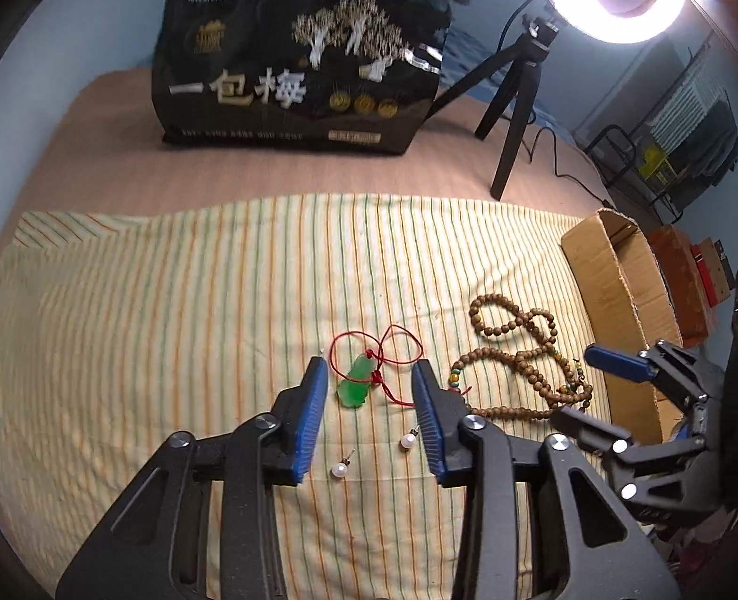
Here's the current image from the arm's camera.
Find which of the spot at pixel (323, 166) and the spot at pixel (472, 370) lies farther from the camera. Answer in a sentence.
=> The spot at pixel (323, 166) is the farther one.
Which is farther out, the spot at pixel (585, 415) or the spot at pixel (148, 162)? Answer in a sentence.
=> The spot at pixel (148, 162) is the more distant one.
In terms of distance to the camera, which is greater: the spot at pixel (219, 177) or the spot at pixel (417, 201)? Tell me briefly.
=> The spot at pixel (417, 201).
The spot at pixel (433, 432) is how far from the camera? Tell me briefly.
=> Looks like 78 millimeters.
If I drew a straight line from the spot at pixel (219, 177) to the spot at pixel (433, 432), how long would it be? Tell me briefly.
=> 221 millimeters or so.
